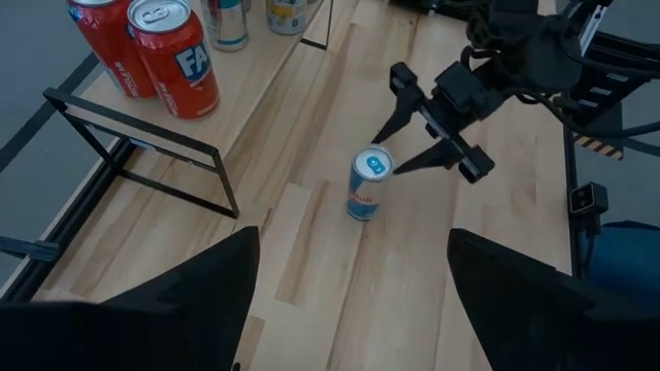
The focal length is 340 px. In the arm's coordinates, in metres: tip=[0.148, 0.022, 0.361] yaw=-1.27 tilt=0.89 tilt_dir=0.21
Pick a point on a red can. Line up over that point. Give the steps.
Red can: at (99, 17)
Going straight down, the gripper lands at: (308, 349)
Offset right in the picture ≈ -0.212 m
Offset up in the picture ≈ 0.248 m
Picture right, in the arm's axes = (cos(yaw), sin(yaw)) = (cos(-1.27), sin(-1.27)) = (0.296, -0.955)
Picture up, in the arm's axes = (-sin(yaw), cos(yaw)) = (0.955, 0.296)
Move = offset right · picture right + offset up · picture up = -0.212 · (0.296, -0.955) + 0.248 · (0.955, 0.296) = (0.174, 0.276) m
Goal = tip + move = (0.148, 0.022) + (0.174, 0.276) = (0.322, 0.298) m
Distance to move = √(0.174² + 0.276²) = 0.326 m
Lined up already (within 0.02 m)? 0.326 ≥ 0.02, so no
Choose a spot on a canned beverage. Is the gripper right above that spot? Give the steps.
Canned beverage: at (372, 165)
Going straight down, the gripper lands at: (308, 349)
Offset right in the picture ≈ 0.066 m
Offset up in the picture ≈ 0.194 m
Picture right, in the arm's axes = (cos(yaw), sin(yaw)) = (cos(-1.27), sin(-1.27)) = (0.296, -0.955)
Picture up, in the arm's axes = (-sin(yaw), cos(yaw)) = (0.955, 0.296)
Move = offset right · picture right + offset up · picture up = 0.066 · (0.296, -0.955) + 0.194 · (0.955, 0.296) = (0.205, -0.006) m
Goal = tip + move = (0.148, 0.022) + (0.205, -0.006) = (0.353, 0.016) m
Distance to move = √(0.205² + (-0.006)²) = 0.205 m
Lined up (within 0.02 m)? 0.205 ≥ 0.02, so no
